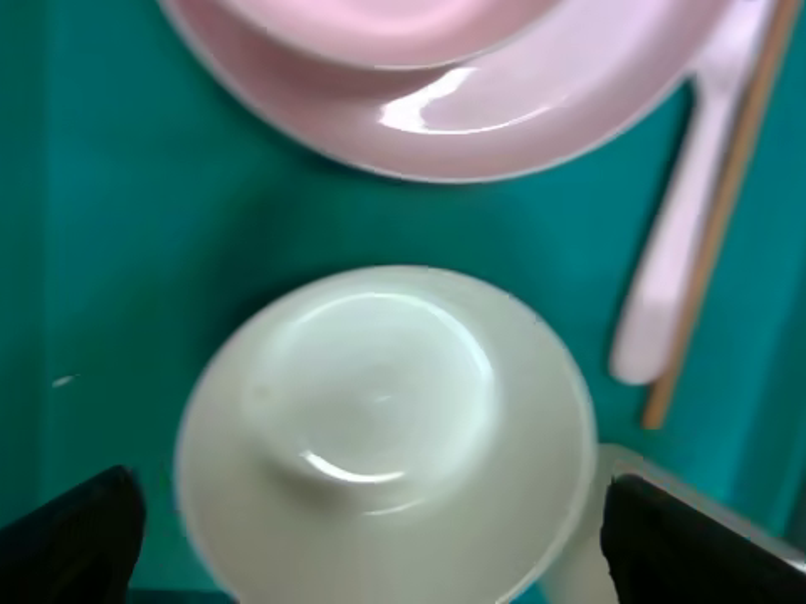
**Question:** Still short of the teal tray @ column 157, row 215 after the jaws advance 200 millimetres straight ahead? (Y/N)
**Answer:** N

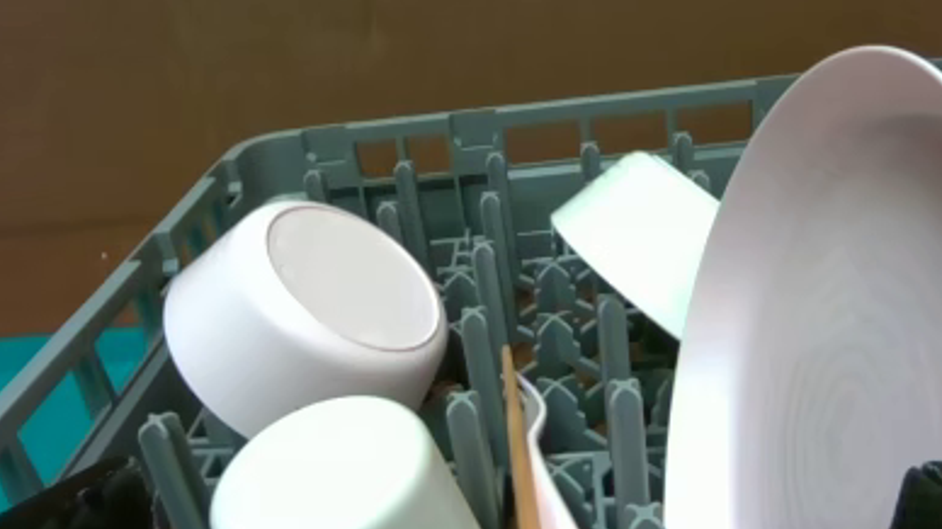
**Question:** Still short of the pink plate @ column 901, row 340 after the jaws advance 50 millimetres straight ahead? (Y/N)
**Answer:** Y

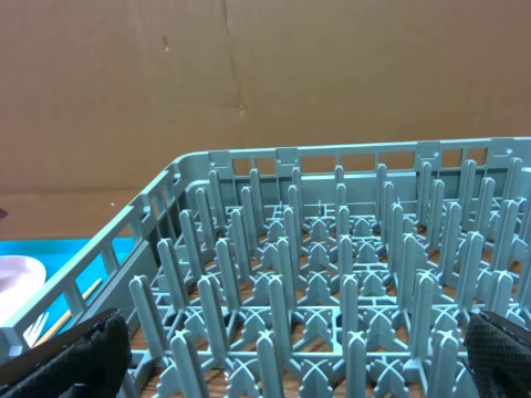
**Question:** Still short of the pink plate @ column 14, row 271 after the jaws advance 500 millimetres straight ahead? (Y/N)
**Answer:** N

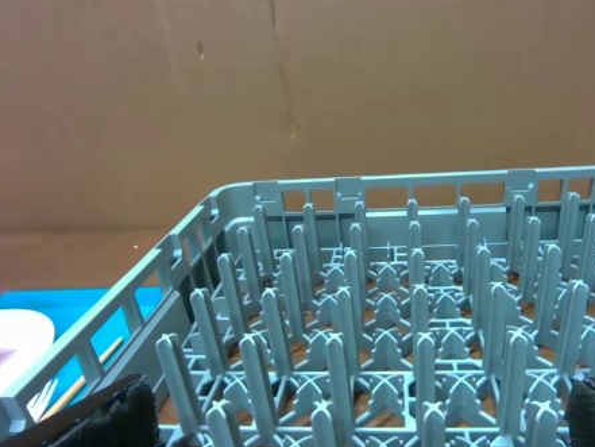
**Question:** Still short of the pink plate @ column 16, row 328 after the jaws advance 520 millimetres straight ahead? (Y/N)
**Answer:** N

